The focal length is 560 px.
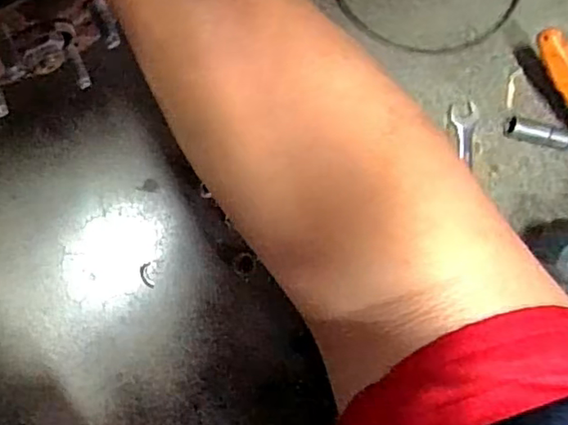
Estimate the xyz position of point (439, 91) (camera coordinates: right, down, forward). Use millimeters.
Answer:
(182, -155, 785)

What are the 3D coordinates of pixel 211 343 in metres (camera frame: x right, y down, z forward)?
(-0.096, 0.165, 0.707)

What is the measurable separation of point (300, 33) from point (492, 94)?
0.619m

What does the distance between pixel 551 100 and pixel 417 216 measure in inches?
25.48

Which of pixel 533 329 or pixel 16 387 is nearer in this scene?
pixel 533 329

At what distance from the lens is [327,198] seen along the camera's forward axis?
0.746ft

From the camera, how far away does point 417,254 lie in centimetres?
23.0

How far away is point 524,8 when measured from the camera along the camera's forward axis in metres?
0.818

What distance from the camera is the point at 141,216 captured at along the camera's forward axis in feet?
2.286

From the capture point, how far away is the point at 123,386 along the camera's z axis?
67.9cm

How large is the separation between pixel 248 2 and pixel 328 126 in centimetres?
5.9

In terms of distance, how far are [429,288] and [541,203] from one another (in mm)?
623

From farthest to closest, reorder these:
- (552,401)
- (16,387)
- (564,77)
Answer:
(564,77), (16,387), (552,401)

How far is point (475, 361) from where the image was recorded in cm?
21.7

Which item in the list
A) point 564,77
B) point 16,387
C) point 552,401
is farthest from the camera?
point 564,77

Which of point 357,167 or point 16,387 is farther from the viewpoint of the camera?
point 16,387

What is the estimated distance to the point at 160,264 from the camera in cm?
69.8

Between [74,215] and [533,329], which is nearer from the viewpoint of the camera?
[533,329]

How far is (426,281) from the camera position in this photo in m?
0.231

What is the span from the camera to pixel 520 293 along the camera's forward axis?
9.08 inches

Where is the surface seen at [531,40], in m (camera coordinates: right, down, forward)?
(0.288, -0.214, 0.795)

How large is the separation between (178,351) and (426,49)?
1.651ft

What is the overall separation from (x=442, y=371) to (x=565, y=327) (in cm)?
4.4
